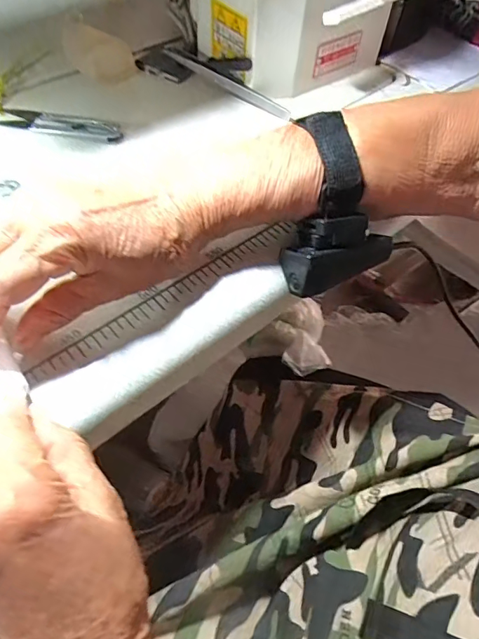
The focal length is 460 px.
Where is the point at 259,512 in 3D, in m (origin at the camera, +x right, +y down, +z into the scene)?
(0.018, 0.172, 0.408)

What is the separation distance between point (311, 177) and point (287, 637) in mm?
330

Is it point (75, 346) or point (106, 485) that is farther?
point (75, 346)

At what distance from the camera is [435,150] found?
0.276 metres

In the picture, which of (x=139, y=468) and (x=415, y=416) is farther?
(x=139, y=468)

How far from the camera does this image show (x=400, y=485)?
1.129 feet

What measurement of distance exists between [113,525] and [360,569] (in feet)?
0.774

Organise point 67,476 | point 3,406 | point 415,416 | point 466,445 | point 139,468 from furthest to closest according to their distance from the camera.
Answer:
1. point 139,468
2. point 415,416
3. point 466,445
4. point 3,406
5. point 67,476

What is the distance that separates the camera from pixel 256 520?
405 millimetres

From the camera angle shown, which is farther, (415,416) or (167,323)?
(415,416)

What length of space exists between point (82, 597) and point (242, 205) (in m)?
0.195

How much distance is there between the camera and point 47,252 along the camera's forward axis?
7.93 inches

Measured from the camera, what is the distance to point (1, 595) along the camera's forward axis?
0.154 metres

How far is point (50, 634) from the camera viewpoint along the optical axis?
0.158 metres

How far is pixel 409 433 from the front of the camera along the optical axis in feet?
1.315

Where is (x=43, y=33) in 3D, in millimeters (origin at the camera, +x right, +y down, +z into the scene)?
(-172, -252, 412)

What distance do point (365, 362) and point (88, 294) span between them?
2.182 feet

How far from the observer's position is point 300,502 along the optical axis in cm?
39.3

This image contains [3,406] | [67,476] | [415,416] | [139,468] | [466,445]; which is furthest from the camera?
[139,468]

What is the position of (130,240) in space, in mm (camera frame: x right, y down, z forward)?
(-53, -38, 223)

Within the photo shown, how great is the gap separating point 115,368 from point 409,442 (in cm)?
26.6

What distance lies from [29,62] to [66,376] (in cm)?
30.9

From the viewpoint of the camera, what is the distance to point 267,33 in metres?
0.347
